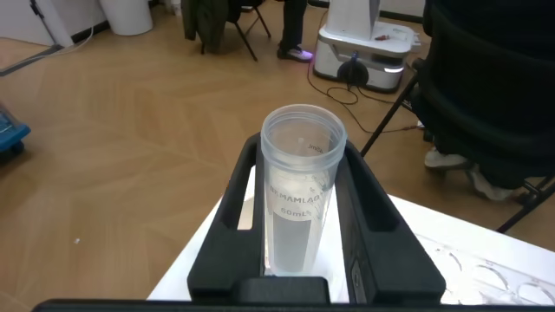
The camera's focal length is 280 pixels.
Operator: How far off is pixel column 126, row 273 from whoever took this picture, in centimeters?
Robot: From the lens, pixel column 126, row 273 is about 102.3 cm away.
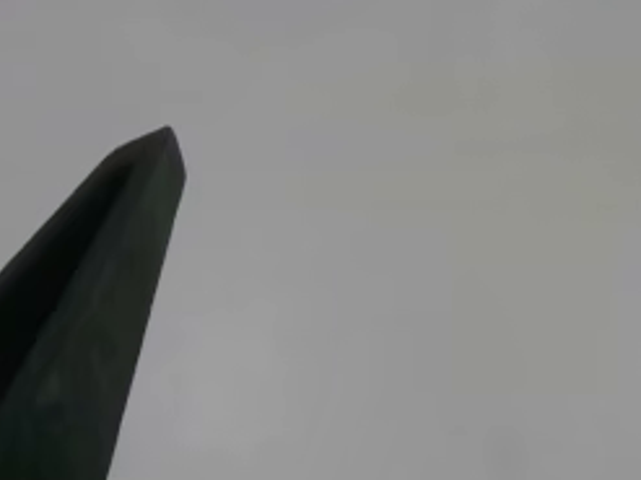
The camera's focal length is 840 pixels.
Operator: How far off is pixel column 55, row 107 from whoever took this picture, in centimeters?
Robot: From the lens, pixel column 55, row 107 is about 37.7 cm away.
